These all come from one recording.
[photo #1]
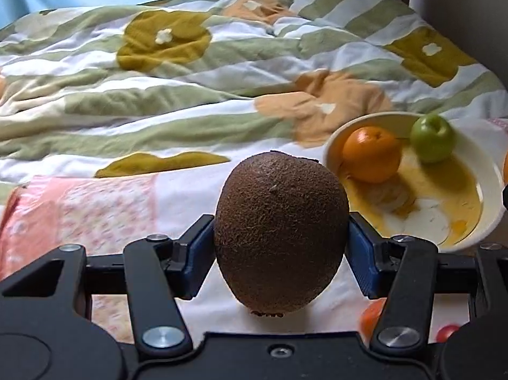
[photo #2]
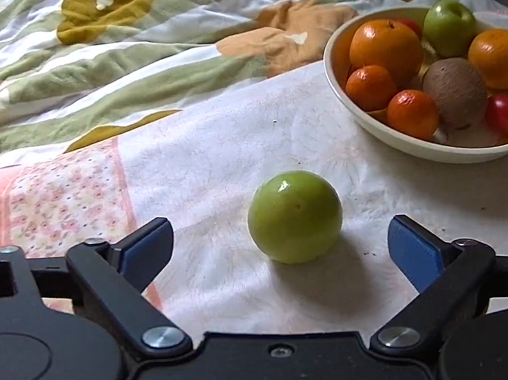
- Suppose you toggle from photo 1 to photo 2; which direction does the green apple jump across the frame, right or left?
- left
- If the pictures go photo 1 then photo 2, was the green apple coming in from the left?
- no
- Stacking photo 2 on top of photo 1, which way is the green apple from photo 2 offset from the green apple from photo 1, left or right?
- left
